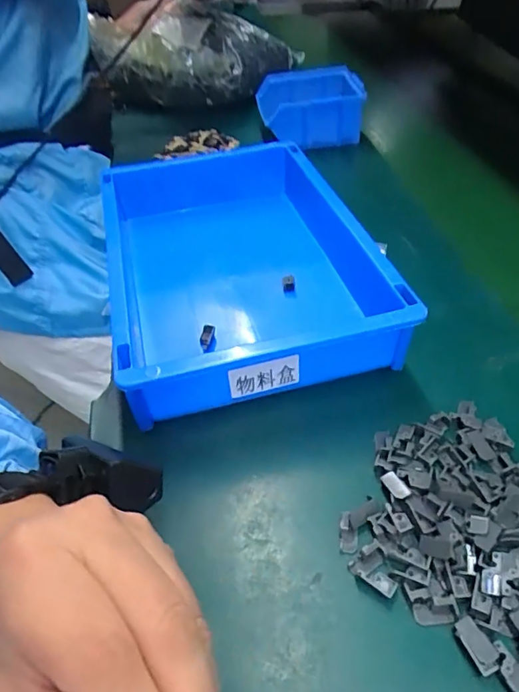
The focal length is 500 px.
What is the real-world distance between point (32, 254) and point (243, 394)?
0.503 m

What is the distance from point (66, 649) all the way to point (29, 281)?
0.666 meters

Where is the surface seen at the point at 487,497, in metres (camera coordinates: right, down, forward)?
(0.138, 0.092, 0.302)

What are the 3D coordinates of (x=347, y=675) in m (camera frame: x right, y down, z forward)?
(0.044, 0.165, 0.250)

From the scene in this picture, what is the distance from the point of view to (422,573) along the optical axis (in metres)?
0.276

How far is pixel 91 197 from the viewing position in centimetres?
74.5

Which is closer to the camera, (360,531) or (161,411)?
(360,531)

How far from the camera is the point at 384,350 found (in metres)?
0.361

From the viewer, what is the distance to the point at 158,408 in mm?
339

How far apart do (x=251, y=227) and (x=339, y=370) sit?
241 millimetres

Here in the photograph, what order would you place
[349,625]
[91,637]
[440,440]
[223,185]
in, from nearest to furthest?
[91,637]
[349,625]
[440,440]
[223,185]

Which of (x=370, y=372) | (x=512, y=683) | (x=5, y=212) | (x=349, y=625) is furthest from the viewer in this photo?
(x=5, y=212)

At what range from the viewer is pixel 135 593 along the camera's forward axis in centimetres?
14.0

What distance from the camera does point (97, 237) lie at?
2.457 ft

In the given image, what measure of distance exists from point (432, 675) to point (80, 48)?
877 millimetres

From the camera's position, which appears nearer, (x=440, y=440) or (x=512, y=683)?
(x=512, y=683)

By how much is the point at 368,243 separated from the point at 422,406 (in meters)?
0.133

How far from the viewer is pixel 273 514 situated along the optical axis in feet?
1.023

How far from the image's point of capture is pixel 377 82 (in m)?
1.264

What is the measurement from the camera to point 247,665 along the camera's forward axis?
0.830 ft

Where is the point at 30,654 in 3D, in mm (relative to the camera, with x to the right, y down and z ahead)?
(-58, 79, 127)

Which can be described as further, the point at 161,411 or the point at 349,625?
the point at 161,411
